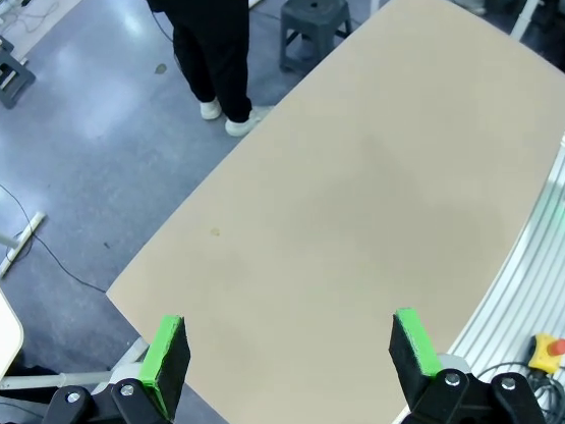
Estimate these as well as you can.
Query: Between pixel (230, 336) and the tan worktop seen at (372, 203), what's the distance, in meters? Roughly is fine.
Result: Approximately 0.38 m
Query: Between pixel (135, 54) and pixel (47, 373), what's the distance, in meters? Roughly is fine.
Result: Approximately 2.01 m
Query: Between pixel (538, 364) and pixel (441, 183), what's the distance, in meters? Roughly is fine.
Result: Approximately 0.47 m
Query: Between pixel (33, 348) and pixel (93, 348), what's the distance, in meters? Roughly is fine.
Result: Approximately 0.44 m
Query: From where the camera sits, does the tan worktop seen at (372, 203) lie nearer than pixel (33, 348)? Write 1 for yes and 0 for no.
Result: 1
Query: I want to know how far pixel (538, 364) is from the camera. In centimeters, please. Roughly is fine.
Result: Approximately 63 cm
